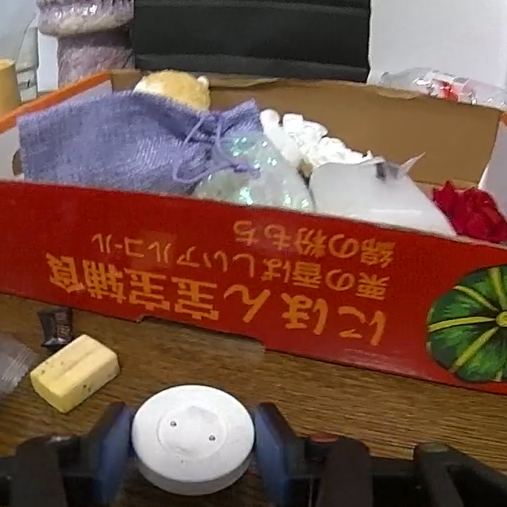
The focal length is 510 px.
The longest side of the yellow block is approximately 3.4 centimetres.
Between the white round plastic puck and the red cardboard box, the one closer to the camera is the white round plastic puck.
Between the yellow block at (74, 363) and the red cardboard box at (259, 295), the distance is 7.9 centimetres.
